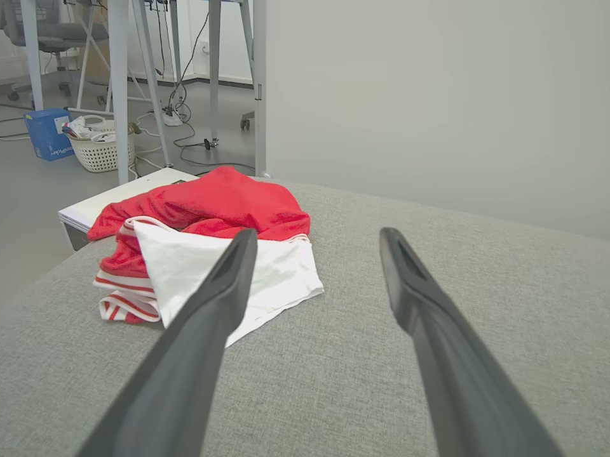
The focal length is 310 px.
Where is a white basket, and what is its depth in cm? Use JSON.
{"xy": [94, 153], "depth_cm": 122.9}
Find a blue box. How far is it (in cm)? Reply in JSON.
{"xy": [44, 121], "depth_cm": 127.2}
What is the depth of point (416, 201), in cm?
69.3
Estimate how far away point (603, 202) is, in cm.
56.5
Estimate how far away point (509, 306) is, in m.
0.276
